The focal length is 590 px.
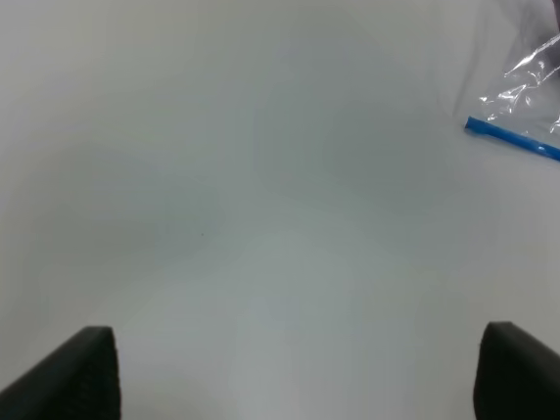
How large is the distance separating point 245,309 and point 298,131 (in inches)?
7.17

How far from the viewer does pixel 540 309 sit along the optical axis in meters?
0.433

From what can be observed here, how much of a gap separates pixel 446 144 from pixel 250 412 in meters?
0.291

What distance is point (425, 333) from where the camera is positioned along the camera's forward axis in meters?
0.420

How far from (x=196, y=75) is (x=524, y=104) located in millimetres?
308

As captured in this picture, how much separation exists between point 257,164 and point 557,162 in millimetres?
260

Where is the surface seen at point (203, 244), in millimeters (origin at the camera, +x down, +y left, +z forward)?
(27, 60, 462)

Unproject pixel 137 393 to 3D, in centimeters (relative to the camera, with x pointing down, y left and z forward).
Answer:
(12.0, 9.3, 39.0)

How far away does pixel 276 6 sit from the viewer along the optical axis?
631 millimetres

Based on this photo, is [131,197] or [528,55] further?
[528,55]

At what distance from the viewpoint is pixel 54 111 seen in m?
0.541

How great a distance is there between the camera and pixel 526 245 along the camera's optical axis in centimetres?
46.7

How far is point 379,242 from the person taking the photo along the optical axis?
46.6 centimetres

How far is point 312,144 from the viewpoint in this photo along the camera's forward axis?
526mm

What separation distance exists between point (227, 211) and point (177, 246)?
5.0 cm

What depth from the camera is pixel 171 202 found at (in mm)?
486

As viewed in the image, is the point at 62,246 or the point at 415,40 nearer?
the point at 62,246

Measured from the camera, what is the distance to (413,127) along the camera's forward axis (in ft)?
1.776

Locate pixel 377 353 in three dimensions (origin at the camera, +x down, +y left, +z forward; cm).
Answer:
(9.9, -6.7, 41.0)

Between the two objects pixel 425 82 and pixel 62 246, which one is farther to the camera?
pixel 425 82

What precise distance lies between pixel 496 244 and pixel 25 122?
1.356 feet
